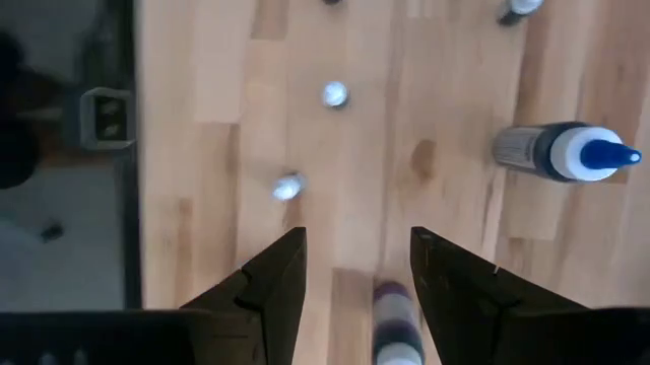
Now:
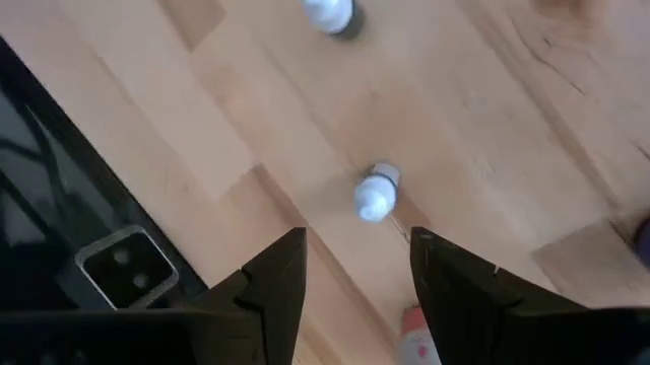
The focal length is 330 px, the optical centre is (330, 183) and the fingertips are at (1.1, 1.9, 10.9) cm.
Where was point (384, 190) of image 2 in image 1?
[294, 187]
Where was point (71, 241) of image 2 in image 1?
[87, 77]
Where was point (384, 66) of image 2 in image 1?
[336, 133]
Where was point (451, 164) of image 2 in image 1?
[331, 200]
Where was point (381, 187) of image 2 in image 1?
[294, 185]
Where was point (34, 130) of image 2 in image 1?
out of view
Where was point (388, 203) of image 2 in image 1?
[292, 194]
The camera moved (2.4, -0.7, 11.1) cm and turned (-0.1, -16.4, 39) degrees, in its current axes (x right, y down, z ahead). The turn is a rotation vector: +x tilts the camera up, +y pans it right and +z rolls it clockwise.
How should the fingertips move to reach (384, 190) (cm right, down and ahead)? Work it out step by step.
In image 1: (294, 187)
Lens distortion: small, but there's too little parallax to triangulate reliably
Depth ~ 13.6 cm
Right of the camera = (x - centre x) * depth / focal length = (384 - 330) * 13.6 / 330 = 2.2 cm
Down from the camera = (y - centre y) * depth / focal length = (190 - 183) * 13.6 / 330 = 0.3 cm
Offset = (right, down, depth) - fingertips = (2.2, 0.3, 13.6) - (1.1, 1.9, 10.9) = (1.1, -1.6, 2.7) cm
Would the fingertips close on that exact spot? no
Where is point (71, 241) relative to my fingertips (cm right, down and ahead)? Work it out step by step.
In image 1: (87, 77)
Lens distortion: small
Without the rotation = (87, 77) rotated by (0.1, 16.4, -39) degrees = (195, 214)
Disparity in x = 195 - 71 = 124 px
Pixels from centre = 195 - 330 = -135 px
Depth = (focal length * move right - pixels from centre * move ahead) / disparity = (330 * 2.4 - (-135) * 11.1) / 124 = (792 - (-1498.5)) / 124 = 2290.5 / 124 = 18.5 cm
Right of the camera ~ -14.7 cm
Down from the camera ~ 3.3 cm
Offset = (right, down, depth) - fingertips = (-14.7, 3.3, 18.5) - (1.1, 1.9, 10.9) = (-15.8, 1.4, 7.6) cm
Would the fingertips close on that exact spot? no
